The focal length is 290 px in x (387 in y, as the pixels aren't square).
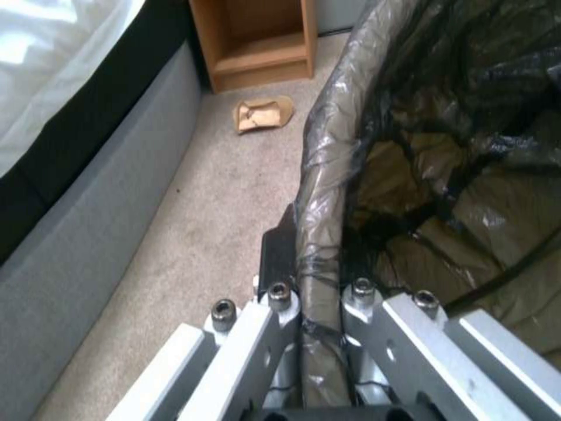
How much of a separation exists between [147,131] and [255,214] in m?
0.339

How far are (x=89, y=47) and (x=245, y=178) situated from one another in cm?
41.7

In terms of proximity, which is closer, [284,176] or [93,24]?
[93,24]

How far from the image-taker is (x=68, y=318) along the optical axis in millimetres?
571

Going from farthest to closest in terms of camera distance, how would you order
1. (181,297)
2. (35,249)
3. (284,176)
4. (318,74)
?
(318,74) → (284,176) → (181,297) → (35,249)

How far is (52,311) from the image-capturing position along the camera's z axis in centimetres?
54.2

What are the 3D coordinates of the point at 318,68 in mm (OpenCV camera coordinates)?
(149, -442, 1166)

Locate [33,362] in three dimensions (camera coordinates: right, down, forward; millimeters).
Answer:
(-443, 196, 517)

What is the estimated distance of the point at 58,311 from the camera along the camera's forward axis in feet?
1.806

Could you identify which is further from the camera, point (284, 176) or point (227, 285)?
point (284, 176)

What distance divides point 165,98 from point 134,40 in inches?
5.58

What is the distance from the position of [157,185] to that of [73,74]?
30.8 cm

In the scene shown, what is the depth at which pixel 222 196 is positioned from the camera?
0.799m

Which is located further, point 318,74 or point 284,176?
point 318,74

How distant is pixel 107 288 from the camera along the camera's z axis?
65.1 cm

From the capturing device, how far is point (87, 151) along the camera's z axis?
62.2 centimetres

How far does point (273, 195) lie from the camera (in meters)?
0.762

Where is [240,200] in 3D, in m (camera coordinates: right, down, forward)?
(-0.108, -0.028, 0.774)

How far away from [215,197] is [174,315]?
28.1 centimetres

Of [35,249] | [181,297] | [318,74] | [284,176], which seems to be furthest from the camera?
[318,74]

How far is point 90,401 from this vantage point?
0.523 meters

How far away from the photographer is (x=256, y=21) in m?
1.340

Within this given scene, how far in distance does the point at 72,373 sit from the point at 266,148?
2.055 feet
